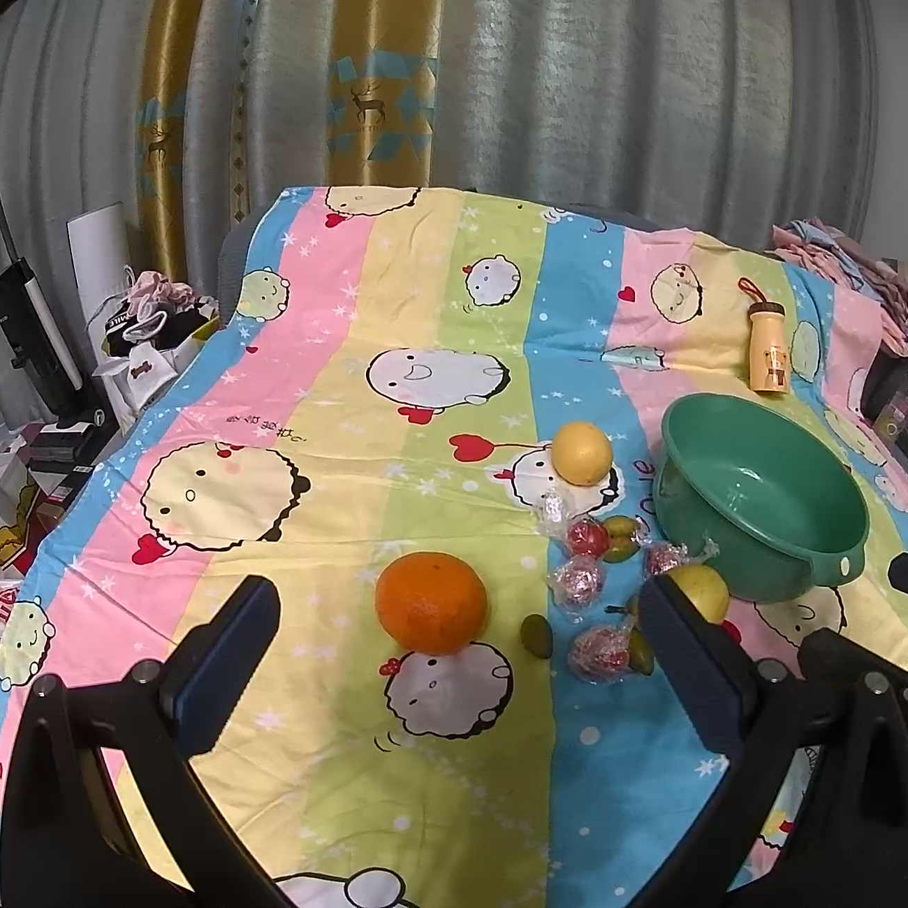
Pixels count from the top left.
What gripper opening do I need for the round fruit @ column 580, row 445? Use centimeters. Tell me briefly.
Looks like 5.2 cm.

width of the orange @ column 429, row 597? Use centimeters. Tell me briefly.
About 6.3 cm.

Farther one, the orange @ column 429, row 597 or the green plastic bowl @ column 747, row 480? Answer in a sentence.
The green plastic bowl is the farther one.

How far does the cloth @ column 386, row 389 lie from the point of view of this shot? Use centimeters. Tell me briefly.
Around 46.8 cm.

